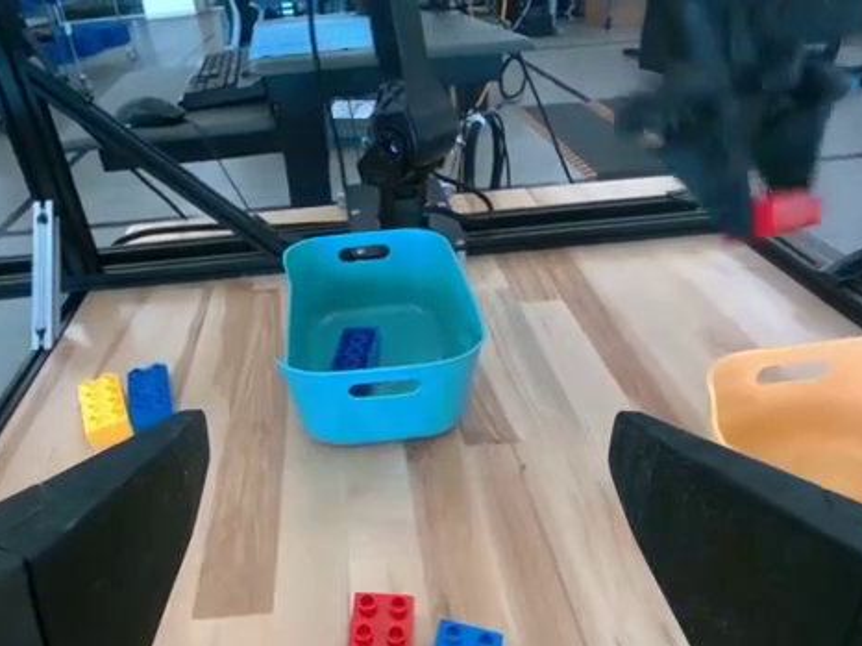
Going straight to the red block seen at (381, 611) from the yellow block seen at (102, 400), does the wrist move toward the image's right or left side?
Answer:
right
Two claims: the red block seen at (381, 611) is to the left of the yellow block seen at (102, 400), or the red block seen at (381, 611) is to the right of the yellow block seen at (102, 400), from the camera's view. Which direction appears in the false claim: right or left?
Answer:
left
In standard image coordinates, where y grows downward, which of the red block seen at (381, 611) or the yellow block seen at (102, 400) has the smaller y value?
Answer:
the yellow block
In a Cartesian frame with y pointing up over the image, would subtracting the y of the yellow block seen at (102, 400) from the y of the red block seen at (381, 611) give a negative or positive number?
Answer:
negative
